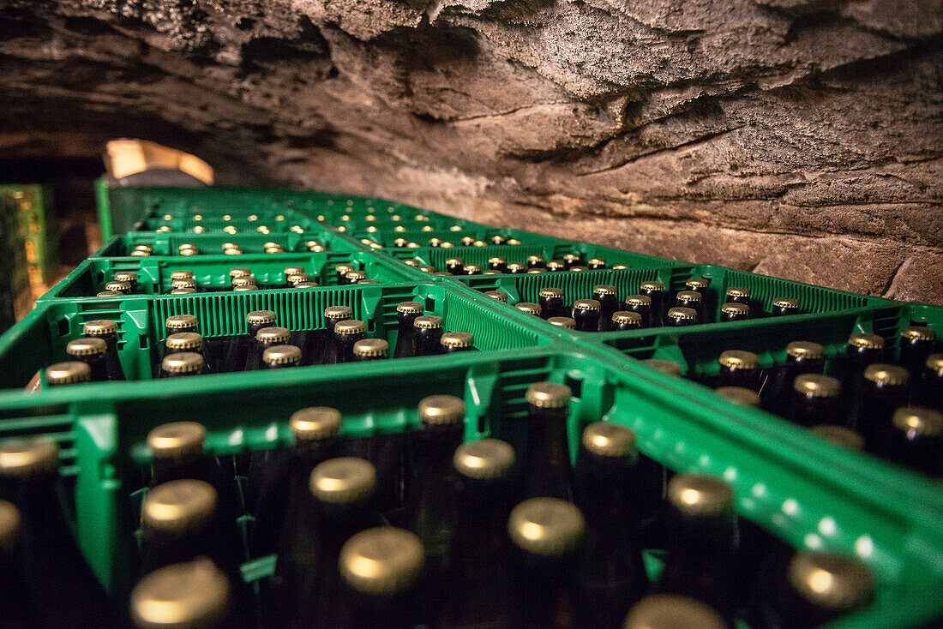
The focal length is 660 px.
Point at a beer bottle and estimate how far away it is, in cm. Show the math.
Location: (699, 541)
Edges: (698, 475), (704, 601)
Apparent size = sqrt((704 - 698)**2 + (601 - 475)**2) = 126 px
Physical size ~ 5.9 cm
Depth = focal length * physical size / apparent size = 660 * 5.9 / 126 = 30.9 cm
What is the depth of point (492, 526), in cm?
35.8
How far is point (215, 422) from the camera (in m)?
0.34
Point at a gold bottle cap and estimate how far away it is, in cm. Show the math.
Location: (831, 580)
Edges: (789, 568), (873, 592)
Apparent size = sqrt((873 - 789)**2 + (592 - 568)**2) = 87 px
Physical size ~ 3.1 cm
Depth = focal length * physical size / apparent size = 660 * 3.1 / 87 = 23.5 cm
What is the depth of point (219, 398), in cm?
33.4
